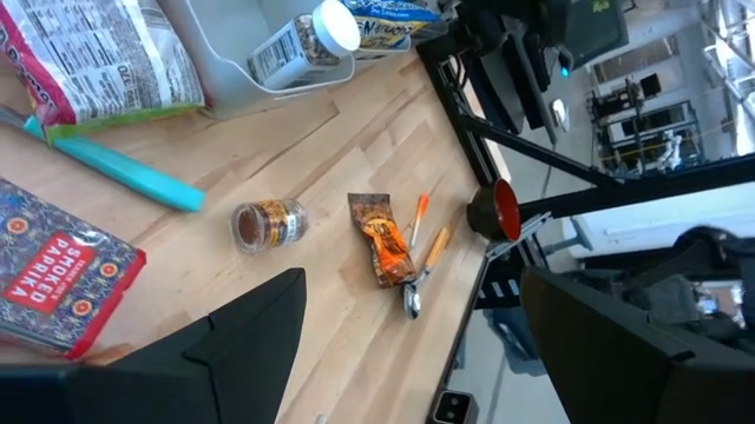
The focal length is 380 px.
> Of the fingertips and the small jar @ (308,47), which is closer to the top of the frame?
the small jar @ (308,47)
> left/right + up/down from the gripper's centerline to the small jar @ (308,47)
left: 7.2 cm; up: 7.9 cm
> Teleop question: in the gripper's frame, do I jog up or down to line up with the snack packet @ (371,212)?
down
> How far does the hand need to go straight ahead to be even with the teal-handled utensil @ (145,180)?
16.0 cm
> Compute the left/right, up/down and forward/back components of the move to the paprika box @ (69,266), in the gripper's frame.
left: 17.3 cm; down: 3.7 cm; forward: 7.9 cm
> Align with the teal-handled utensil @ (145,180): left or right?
left
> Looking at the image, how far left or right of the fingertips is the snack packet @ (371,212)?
left: 2.4 cm
